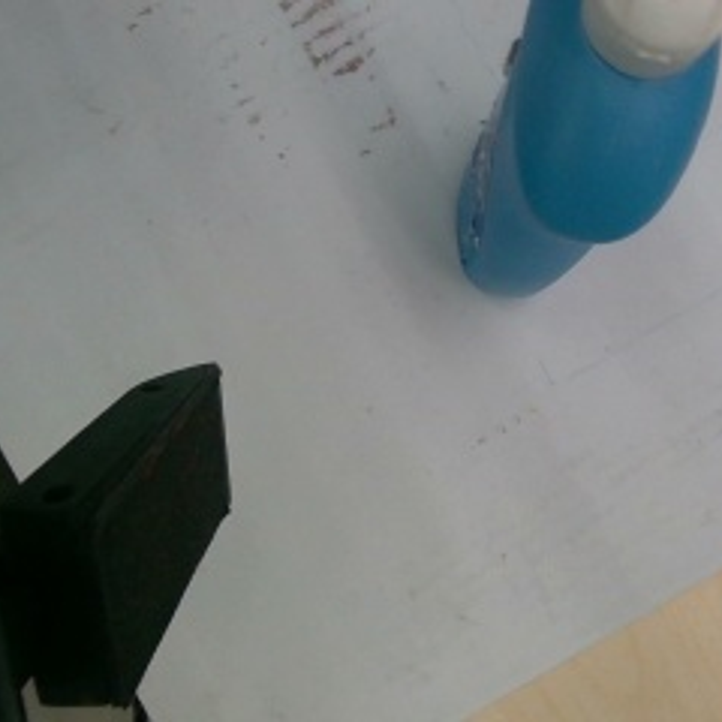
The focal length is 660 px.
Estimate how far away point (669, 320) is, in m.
0.330
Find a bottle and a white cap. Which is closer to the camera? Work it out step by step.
Bottle: at (591, 136), depth ≈ 16.6 cm
White cap: at (651, 37), depth ≈ 14.2 cm
Depths: 14.2 < 16.6
Closer: white cap
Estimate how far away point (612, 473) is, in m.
0.326
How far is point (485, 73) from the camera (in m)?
0.328
